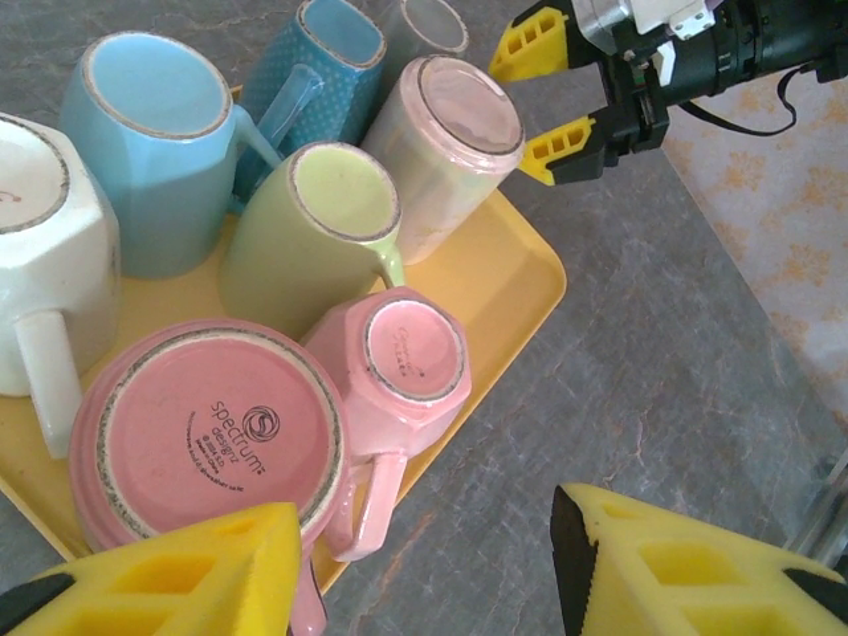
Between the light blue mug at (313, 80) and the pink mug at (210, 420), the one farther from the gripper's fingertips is the light blue mug.
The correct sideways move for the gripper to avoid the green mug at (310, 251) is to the right.
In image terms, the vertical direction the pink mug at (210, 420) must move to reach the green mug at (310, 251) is up.
